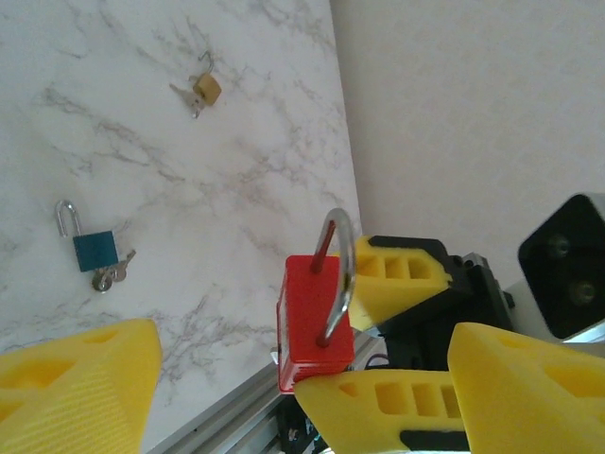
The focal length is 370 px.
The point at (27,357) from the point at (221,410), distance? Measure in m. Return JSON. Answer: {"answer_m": 0.31}
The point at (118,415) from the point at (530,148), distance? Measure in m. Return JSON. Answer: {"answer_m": 0.72}
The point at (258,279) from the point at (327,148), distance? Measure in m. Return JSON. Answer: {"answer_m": 0.30}
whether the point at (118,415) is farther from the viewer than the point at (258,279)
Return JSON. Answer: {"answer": false}
